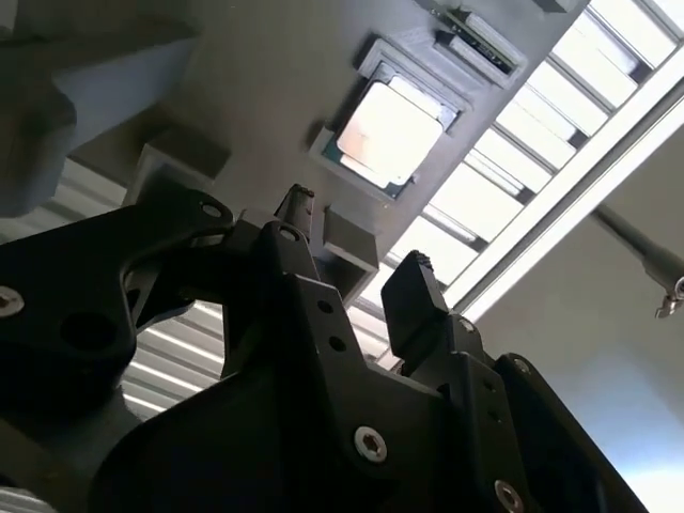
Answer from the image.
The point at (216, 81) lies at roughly 8.1 inches from the camera.
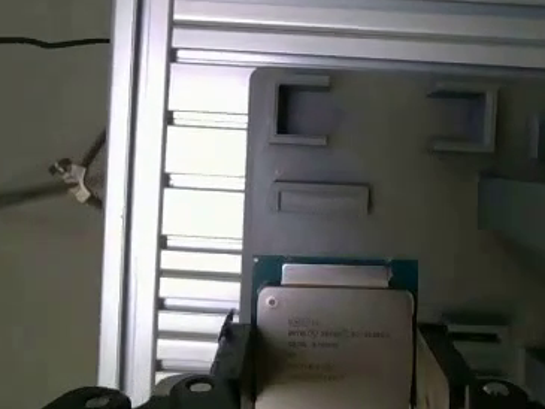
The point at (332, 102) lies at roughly 14.2 inches from the camera.
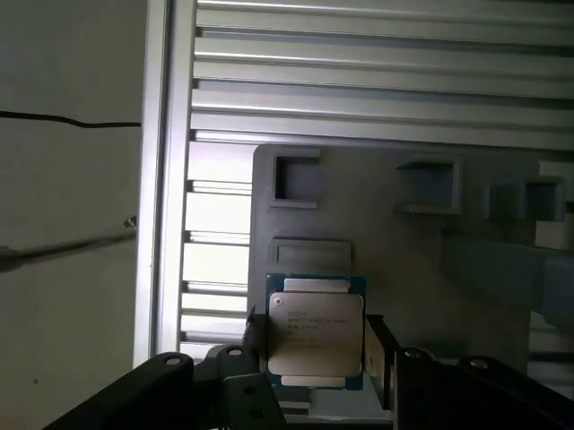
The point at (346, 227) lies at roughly 10.6 inches from the camera.
